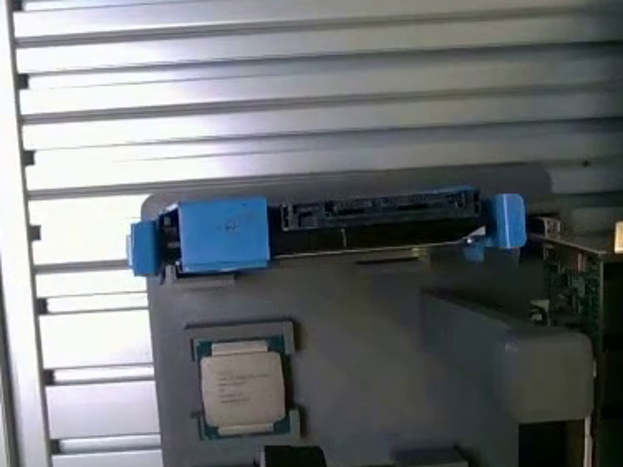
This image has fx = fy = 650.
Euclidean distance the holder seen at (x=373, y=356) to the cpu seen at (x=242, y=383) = 7.1 cm
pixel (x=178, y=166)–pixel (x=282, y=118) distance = 6.0 cm
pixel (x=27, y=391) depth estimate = 32.9 cm
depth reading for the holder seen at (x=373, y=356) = 34.5 cm
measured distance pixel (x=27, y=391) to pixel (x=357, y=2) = 26.8 cm
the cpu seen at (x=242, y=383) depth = 32.3 cm
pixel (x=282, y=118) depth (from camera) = 34.7 cm
